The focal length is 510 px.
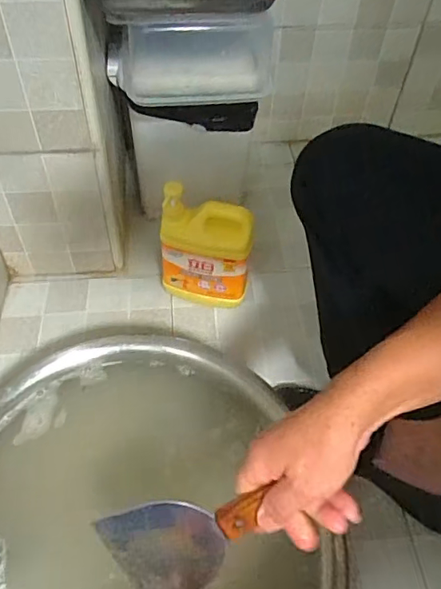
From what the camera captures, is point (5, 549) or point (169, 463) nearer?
point (5, 549)

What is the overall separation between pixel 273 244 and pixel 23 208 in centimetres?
48.9

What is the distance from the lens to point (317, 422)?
43.9 centimetres

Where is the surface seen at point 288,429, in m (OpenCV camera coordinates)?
(0.056, 0.106, 0.449)

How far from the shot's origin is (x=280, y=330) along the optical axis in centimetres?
88.6

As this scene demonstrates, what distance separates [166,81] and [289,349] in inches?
18.80

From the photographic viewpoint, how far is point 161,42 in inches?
25.50

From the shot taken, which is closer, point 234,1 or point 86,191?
point 234,1

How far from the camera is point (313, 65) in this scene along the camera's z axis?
1016mm

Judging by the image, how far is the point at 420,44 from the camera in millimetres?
996

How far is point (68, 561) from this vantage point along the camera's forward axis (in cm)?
59.3

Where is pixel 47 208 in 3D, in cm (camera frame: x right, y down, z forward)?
(-28.1, -14.4, 80.0)

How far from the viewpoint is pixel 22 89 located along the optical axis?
24.26 inches

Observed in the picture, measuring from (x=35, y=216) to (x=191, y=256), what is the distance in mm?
266

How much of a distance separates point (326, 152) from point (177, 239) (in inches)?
12.49

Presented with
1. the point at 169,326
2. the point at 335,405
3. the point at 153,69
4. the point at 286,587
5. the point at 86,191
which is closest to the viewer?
the point at 335,405

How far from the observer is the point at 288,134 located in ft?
3.73

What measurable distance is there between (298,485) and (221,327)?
46.4 cm

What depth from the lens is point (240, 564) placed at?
0.59 m

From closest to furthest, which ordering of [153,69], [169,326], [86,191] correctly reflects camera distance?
[153,69]
[86,191]
[169,326]

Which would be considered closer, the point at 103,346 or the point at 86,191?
the point at 103,346

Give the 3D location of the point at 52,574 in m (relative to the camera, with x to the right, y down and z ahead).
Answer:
(-0.177, 0.282, 0.585)

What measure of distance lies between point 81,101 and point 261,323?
47.1cm
